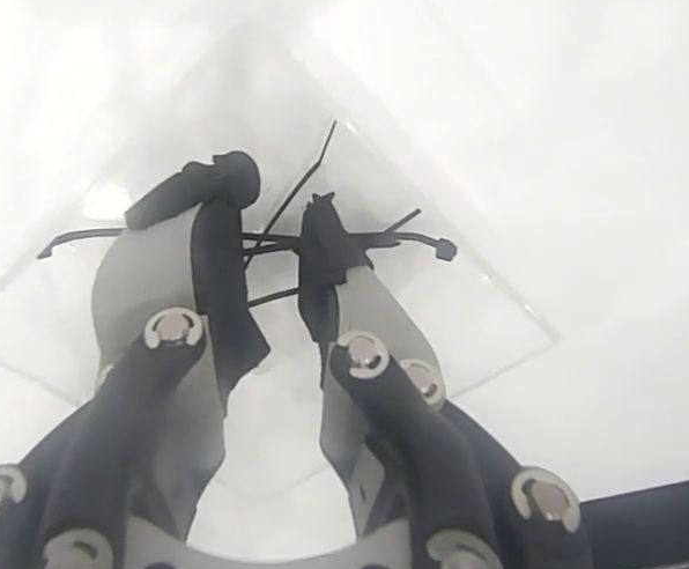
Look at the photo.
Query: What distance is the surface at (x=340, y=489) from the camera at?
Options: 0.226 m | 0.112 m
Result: 0.226 m
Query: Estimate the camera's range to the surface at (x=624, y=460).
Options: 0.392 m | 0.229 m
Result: 0.229 m
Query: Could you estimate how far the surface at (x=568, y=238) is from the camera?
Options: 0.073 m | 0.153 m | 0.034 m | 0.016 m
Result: 0.153 m
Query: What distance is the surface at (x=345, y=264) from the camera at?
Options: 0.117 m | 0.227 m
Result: 0.117 m
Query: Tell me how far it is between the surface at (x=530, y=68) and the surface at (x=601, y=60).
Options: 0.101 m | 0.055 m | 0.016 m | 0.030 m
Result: 0.016 m
